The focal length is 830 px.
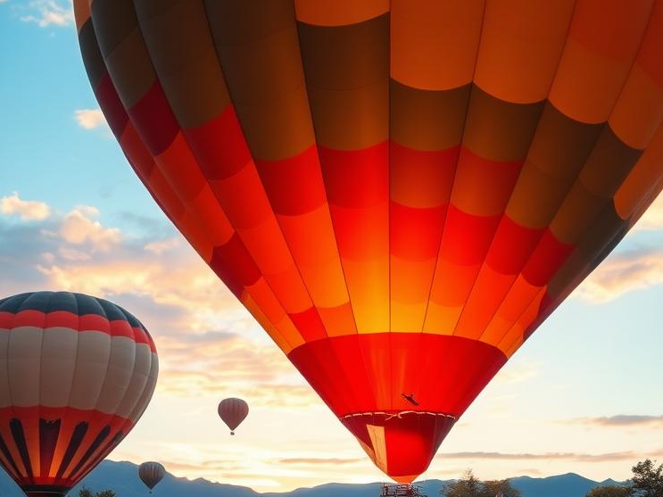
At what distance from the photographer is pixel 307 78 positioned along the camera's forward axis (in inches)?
453

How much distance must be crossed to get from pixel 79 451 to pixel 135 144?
18.8m

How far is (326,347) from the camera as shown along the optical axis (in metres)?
13.1

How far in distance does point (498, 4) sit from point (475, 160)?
2.18m

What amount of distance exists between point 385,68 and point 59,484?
2363 cm

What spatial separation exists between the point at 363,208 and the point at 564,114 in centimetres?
310

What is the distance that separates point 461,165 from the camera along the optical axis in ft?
39.4

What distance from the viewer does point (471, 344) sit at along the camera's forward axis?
12978 mm

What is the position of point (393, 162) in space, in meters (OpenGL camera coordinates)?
(0.88, 1.23, -11.98)

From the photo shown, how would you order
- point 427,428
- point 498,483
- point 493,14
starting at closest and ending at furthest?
point 493,14 < point 427,428 < point 498,483

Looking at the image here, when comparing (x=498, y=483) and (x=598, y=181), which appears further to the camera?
(x=498, y=483)

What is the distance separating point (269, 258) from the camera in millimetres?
13092

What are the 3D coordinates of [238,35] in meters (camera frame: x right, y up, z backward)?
(-1.26, 2.89, -11.29)

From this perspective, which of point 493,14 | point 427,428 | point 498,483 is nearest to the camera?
point 493,14

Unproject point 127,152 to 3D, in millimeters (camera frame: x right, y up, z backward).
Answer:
(-3641, 1717, -14791)

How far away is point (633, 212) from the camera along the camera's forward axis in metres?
13.8

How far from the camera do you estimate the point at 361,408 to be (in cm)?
1308

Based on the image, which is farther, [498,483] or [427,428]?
[498,483]

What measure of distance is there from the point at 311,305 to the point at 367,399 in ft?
5.56

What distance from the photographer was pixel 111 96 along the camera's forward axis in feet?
46.9

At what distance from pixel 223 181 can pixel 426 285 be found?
345 cm

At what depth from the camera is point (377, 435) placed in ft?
43.0
